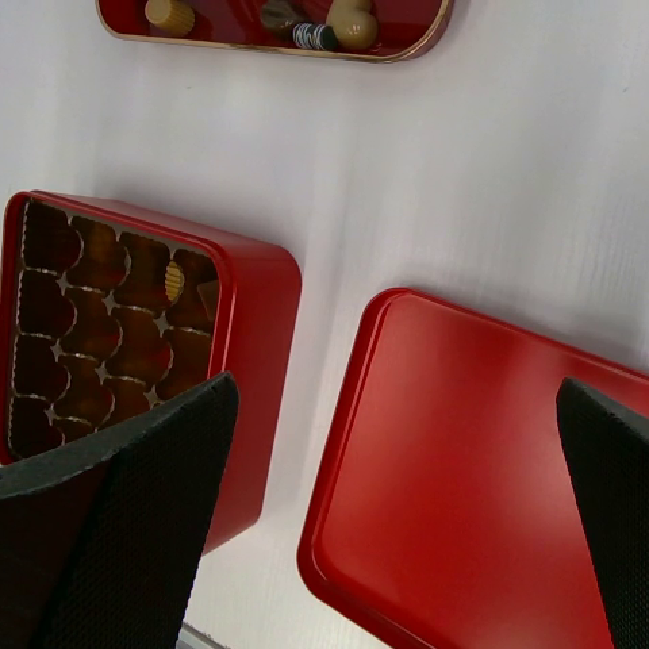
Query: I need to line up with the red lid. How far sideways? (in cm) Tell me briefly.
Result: Should be 2.3 cm to the right.
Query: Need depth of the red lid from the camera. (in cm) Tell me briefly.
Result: The depth is 27.3 cm.
